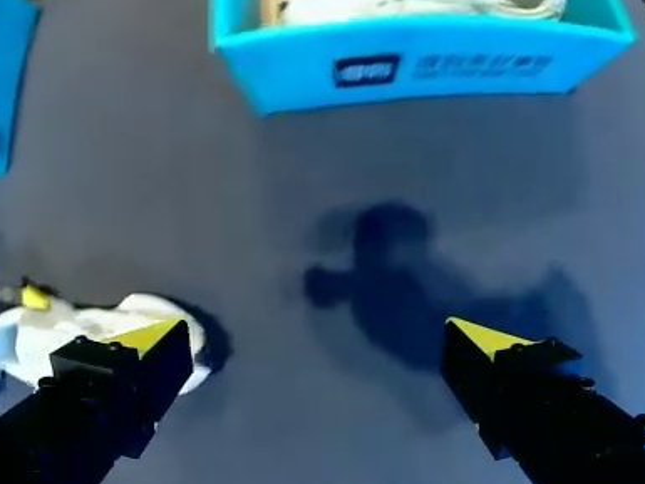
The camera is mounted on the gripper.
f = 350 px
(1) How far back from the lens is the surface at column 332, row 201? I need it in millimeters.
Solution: The camera is 338 millimeters from the surface at column 332, row 201.
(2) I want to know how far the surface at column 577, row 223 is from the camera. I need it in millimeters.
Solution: Close to 325 millimeters.
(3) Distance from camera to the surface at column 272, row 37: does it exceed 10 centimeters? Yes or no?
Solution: Yes
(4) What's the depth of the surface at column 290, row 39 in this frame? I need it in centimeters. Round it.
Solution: 20 centimeters or so.
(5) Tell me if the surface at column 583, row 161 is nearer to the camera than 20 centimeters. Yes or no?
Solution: No
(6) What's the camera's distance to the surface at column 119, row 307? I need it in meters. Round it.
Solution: Looks like 0.33 meters.
